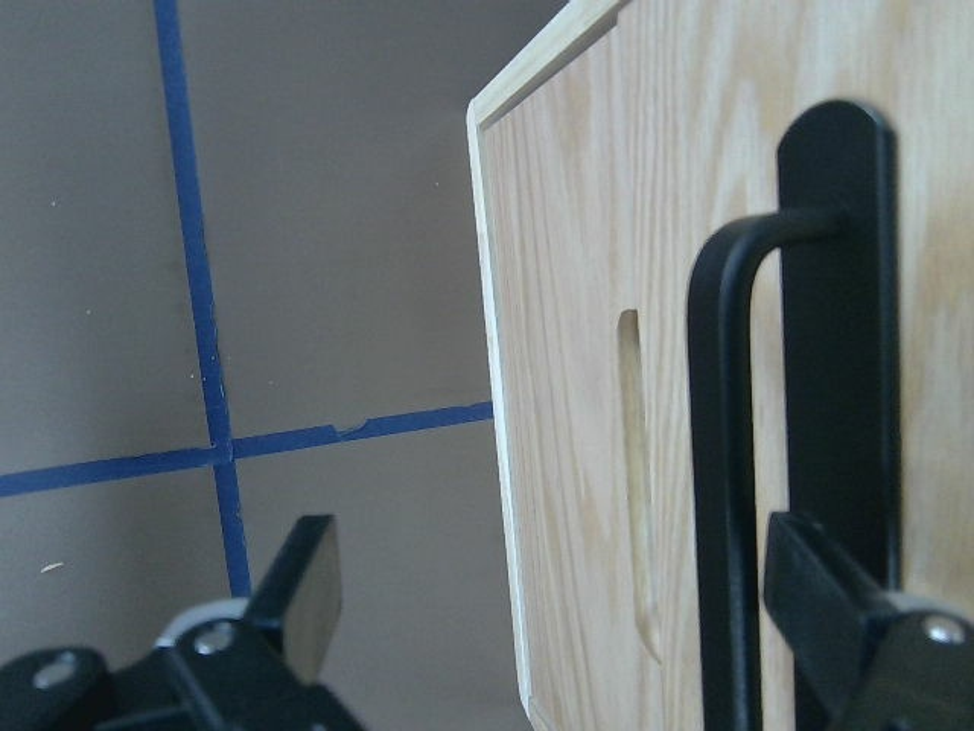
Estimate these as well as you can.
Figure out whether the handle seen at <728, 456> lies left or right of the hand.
Right.
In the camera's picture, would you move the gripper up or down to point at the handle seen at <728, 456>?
Up.
